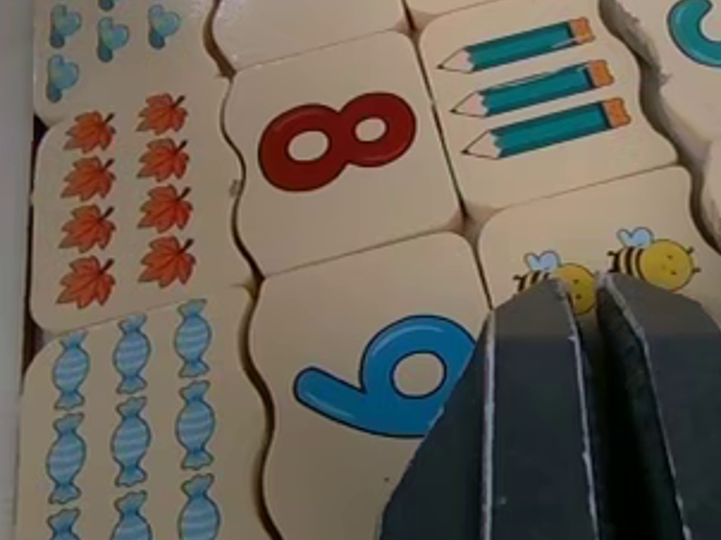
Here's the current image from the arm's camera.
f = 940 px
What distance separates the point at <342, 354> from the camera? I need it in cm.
roughly 10.9 cm
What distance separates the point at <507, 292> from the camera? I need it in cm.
roughly 10.8 cm
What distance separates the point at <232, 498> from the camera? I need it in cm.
roughly 10.3 cm
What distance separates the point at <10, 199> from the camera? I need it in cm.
roughly 13.8 cm
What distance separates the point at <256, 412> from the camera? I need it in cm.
roughly 10.8 cm
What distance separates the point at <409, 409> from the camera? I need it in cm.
roughly 10.3 cm
